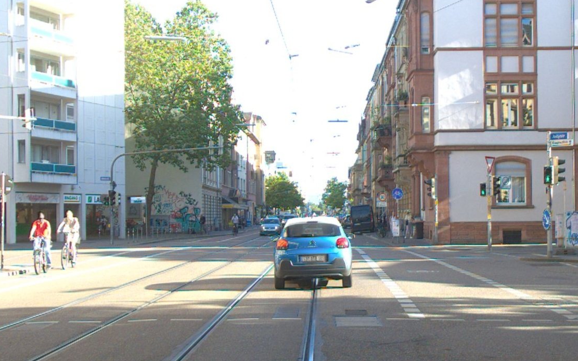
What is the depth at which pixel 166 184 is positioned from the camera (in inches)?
3141

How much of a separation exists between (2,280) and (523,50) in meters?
30.1

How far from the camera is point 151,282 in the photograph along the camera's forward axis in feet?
68.7

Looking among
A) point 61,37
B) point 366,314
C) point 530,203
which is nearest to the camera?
point 366,314

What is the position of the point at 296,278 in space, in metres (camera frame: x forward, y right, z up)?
(17.88, 0.15, -1.99)

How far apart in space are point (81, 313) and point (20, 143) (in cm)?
4362

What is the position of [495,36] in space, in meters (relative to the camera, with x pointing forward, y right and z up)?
(43.64, 10.77, 7.17)

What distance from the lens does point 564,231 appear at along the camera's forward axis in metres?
39.1

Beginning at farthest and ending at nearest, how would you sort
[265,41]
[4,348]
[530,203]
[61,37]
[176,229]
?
[176,229], [61,37], [530,203], [265,41], [4,348]

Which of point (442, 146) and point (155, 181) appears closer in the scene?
point (442, 146)

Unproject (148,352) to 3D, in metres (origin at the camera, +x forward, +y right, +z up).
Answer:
(9.68, -1.61, -1.88)

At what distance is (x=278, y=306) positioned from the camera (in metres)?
14.5

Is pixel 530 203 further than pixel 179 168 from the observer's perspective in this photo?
No

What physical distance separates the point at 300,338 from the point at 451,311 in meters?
3.82

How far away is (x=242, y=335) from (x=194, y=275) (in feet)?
37.8

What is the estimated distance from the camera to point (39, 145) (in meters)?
56.9

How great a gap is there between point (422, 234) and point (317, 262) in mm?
35805

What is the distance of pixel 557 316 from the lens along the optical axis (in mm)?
12887

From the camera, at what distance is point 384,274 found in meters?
21.1

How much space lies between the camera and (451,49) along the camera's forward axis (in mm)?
43383

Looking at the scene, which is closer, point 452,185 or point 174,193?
point 452,185

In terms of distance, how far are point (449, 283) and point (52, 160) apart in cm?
4482

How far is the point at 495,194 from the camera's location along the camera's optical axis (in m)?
43.1
